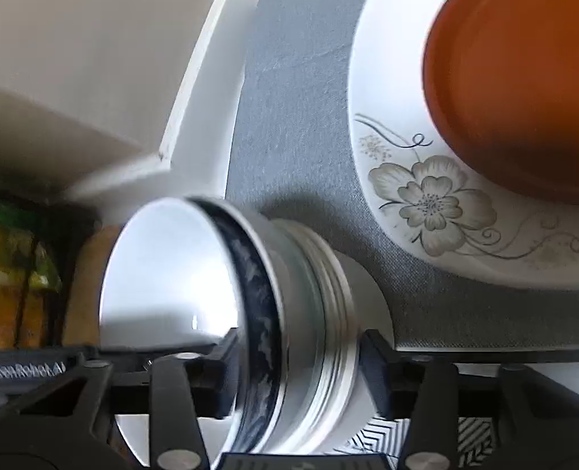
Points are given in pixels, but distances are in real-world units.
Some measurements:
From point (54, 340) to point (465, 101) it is 21.9 inches.
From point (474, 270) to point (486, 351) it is 1.7 inches.
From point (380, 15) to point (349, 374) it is 7.4 inches.
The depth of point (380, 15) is 8.4 inches.
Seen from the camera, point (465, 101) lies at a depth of 7.3 inches.
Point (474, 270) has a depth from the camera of 5.7 inches.
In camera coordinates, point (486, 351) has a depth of 6.3 inches.
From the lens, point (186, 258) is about 7.4 inches away.
